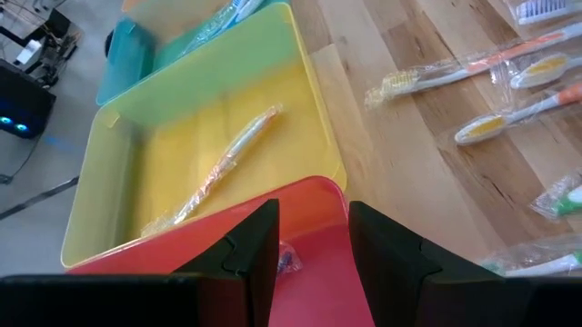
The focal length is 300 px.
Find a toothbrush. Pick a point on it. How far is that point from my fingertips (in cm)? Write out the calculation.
Where the fingertips would meet: pixel (320, 217), depth ~ 11.0 cm
Toothbrush: pixel (548, 69), depth ~ 19.5 cm
Forward = object depth - fingertip depth = 19.5 - 11.0 = 8.5 cm
Right of the fingertips ~ 16.1 cm
Down from the fingertips ~ -8.4 cm
Straight-line distance = sqrt(forward**2 + right**2 + down**2) = sqrt(8.5**2 + 16.1**2 + (-8.4)**2) = 20.1 cm
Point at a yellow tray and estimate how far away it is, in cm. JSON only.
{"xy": [165, 130], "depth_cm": 37.7}
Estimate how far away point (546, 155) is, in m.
0.185
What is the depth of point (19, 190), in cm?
227.2
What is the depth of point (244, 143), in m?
0.291
